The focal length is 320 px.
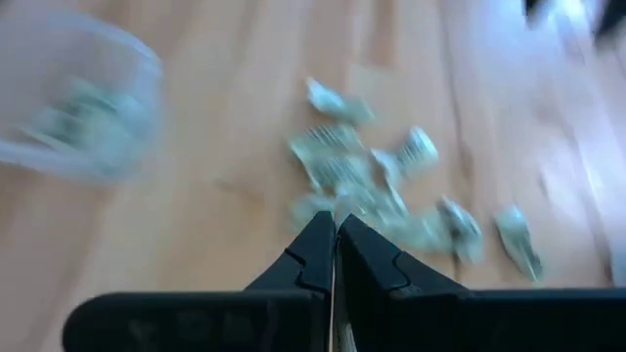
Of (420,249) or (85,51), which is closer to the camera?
(420,249)

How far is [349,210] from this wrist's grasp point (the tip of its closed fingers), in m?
0.093

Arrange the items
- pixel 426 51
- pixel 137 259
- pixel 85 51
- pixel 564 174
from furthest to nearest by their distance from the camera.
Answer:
pixel 426 51, pixel 564 174, pixel 85 51, pixel 137 259

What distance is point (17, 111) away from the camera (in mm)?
205

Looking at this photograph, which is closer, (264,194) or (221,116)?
(264,194)

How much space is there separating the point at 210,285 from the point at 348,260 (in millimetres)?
122

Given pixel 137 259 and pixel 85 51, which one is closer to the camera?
pixel 137 259

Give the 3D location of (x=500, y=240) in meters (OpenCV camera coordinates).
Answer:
(0.135, 0.046, 0.227)

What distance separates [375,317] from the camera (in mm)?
67

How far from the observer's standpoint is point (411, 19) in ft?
1.054

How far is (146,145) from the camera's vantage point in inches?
8.30

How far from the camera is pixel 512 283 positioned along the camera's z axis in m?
0.214

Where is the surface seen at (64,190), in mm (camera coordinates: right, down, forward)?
(-148, 9, 189)

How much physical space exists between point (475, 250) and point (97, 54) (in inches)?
11.97

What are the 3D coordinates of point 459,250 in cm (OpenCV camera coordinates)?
(9.7, 4.9, 20.8)

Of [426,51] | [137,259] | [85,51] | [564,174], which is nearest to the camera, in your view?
[137,259]

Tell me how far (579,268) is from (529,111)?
0.141 metres

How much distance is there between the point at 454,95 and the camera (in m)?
0.284

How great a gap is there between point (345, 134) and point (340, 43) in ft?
0.340

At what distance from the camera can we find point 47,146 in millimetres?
197

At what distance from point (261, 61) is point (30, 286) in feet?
0.686

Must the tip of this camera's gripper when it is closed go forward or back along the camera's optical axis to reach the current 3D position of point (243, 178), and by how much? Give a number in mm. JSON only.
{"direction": "forward", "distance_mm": 104}

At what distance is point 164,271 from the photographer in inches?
7.06

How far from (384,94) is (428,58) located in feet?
0.236

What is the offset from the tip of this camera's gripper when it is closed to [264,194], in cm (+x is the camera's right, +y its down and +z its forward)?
(-4.1, -0.7, 10.2)

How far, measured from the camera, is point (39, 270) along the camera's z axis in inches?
6.63

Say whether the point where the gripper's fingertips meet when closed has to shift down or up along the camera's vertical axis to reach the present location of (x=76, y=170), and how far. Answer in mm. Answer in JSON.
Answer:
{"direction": "up", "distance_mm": 21}
